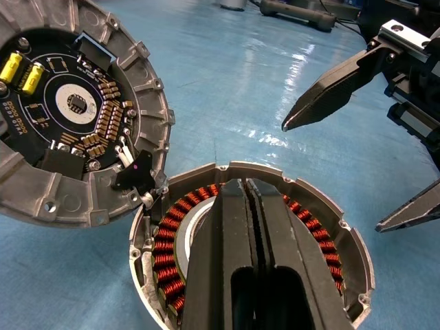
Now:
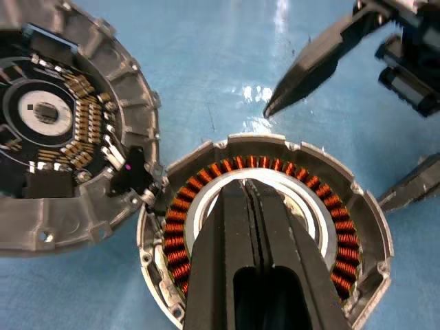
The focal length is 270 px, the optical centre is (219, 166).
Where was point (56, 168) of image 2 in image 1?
[73, 152]
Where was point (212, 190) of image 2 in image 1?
[207, 205]
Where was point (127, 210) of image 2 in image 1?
[126, 206]
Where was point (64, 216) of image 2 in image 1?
[69, 195]
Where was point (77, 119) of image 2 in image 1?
[101, 116]
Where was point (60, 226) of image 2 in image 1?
[63, 202]
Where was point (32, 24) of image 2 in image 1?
[85, 32]
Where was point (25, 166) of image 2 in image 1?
[48, 143]
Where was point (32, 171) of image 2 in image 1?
[52, 148]
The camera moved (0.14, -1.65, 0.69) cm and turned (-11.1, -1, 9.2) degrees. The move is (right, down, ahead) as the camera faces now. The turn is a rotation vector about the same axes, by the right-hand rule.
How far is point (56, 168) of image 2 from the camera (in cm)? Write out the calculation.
In image 1: (73, 152)
Lens distortion: small
With the camera's turn undone = (73, 152) rotated by (11.1, 1, -9.2) degrees = (72, 123)
Parallax in y = 123 − 168 = -45 px
Pixels from centre = 123 − 166 = -43 px
Depth = (focal length × move down − pixels from centre × move ahead) ÷ parallax = (270 × (-1.65) − (-43) × 0.69) ÷ (-45) = (-445.5 − (-29.67)) ÷ (-45) = -415.83 ÷ (-45) = 9.2 cm
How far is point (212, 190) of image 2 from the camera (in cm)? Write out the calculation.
In image 1: (207, 205)
Lens distortion: small
With the camera's turn undone = (207, 205) rotated by (11.1, 1, -9.2) degrees = (214, 154)
Parallax in y = 154 − 190 = -36 px
Pixels from centre = 154 − 166 = -12 px
Depth = (focal length × move down − pixels from centre × move ahead) ÷ parallax = (270 × (-1.65) − (-12) × 0.69) ÷ (-36) = (-445.5 − (-8.28)) ÷ (-36) = -437.22 ÷ (-36) = 12.1 cm
